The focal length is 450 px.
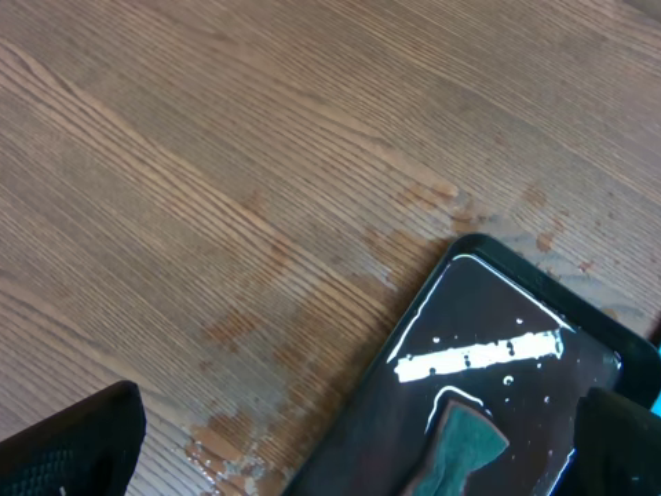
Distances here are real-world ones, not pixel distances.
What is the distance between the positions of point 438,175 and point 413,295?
10.8cm

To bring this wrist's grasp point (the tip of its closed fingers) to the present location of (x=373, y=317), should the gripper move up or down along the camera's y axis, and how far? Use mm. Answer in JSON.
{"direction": "down", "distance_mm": 24}

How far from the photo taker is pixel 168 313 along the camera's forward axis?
0.380 m

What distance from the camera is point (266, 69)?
0.417 metres

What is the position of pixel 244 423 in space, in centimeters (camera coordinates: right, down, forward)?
(-6.8, 14.0, 36.0)

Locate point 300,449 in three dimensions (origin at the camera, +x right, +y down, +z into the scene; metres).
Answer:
(-0.023, 0.159, 0.354)

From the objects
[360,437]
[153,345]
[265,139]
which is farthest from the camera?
[265,139]

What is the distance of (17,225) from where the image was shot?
1.322 ft

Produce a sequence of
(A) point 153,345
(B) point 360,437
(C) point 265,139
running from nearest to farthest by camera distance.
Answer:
(B) point 360,437 < (A) point 153,345 < (C) point 265,139

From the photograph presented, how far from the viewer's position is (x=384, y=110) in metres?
0.403

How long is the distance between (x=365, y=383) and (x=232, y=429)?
112 millimetres

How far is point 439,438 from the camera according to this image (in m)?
0.341

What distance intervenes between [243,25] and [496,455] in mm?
433

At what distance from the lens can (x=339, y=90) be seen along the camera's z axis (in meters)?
0.409

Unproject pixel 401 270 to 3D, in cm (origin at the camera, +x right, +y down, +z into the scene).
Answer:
(6.0, 1.9, 37.5)

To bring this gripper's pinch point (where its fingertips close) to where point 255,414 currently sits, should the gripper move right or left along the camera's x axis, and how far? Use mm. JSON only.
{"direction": "left", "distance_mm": 65}

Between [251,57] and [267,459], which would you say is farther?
[251,57]

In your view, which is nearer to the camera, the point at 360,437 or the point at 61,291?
the point at 360,437

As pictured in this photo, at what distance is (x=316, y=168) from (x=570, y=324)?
252 millimetres

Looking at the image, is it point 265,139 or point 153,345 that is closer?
point 153,345

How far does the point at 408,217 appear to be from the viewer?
1.258ft

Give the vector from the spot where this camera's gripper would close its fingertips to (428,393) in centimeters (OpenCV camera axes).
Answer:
(7.3, 8.2, 25.8)

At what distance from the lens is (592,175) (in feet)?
1.248

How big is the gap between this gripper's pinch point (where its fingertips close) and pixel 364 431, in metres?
0.279

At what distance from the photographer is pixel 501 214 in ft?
1.243

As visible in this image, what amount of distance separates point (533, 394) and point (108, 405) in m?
0.343

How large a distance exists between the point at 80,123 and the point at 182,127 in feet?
0.305
